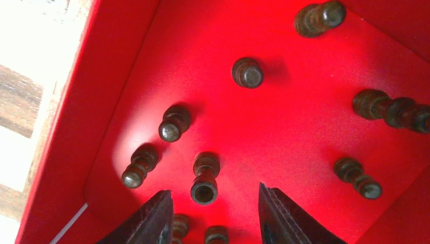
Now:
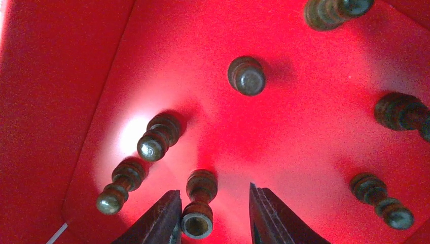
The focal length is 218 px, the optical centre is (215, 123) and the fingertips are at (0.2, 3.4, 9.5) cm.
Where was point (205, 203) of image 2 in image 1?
[211, 177]
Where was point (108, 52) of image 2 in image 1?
[134, 51]
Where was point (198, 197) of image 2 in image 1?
[204, 172]
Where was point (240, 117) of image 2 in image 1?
[241, 108]
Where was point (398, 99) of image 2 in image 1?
[369, 94]
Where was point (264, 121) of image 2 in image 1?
[262, 111]
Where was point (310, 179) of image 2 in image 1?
[300, 162]
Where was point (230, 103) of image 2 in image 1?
[233, 96]
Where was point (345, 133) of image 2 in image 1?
[329, 123]
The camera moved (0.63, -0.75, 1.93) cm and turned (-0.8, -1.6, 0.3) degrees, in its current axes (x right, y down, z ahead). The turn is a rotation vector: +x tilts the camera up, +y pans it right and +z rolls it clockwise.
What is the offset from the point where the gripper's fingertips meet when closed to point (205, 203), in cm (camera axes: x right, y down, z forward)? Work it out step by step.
Same point in image 1: (211, 177)
Lens distortion: small
Corrected for the turn = (211, 177) rotated by (0.8, 1.6, -0.3) degrees = (217, 174)
Disparity in y = 174 - 203 = -29 px
Pixels from centre = 174 - 123 = 51 px
Depth = (focal length * move down - pixels from centre * move ahead) / disparity = (218 * (-0.75) - 51 * 1.93) / (-29) = (-163.5 - 98.43) / (-29) = -261.93 / (-29) = 9.0 cm
Right of the camera = (x - centre x) * depth / focal length = (205 - 215) * 9.0 / 218 = -0.4 cm
Down from the camera = (y - centre y) * depth / focal length = (203 - 123) * 9.0 / 218 = 3.3 cm
From the fingertips = (right, down, depth) - fingertips = (-0.4, 3.3, 9.0) - (0.2, 3.4, 9.5) = (-0.6, -0.1, -0.5) cm
Would the fingertips close on that exact spot? yes
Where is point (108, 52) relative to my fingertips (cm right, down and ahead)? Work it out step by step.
Same point in image 1: (134, 51)
Lens distortion: small
Corrected for the turn = (134, 51) rotated by (0.8, 1.6, -0.3) degrees = (140, 49)
Disparity in x = 140 - 108 = 32 px
Pixels from centre = 140 - 215 = -75 px
Depth = (focal length * move right - pixels from centre * move ahead) / disparity = (218 * 0.63 - (-75) * 1.93) / 32 = (137.34 - (-144.75)) / 32 = 282.09 / 32 = 8.8 cm
Right of the camera = (x - centre x) * depth / focal length = (108 - 215) * 8.8 / 218 = -4.3 cm
Down from the camera = (y - centre y) * depth / focal length = (52 - 123) * 8.8 / 218 = -2.9 cm
From the fingertips = (right, down, depth) - fingertips = (-4.3, -2.9, 8.8) - (0.2, 3.4, 9.5) = (-4.5, -6.3, -0.7) cm
Would the fingertips close on that exact spot? no
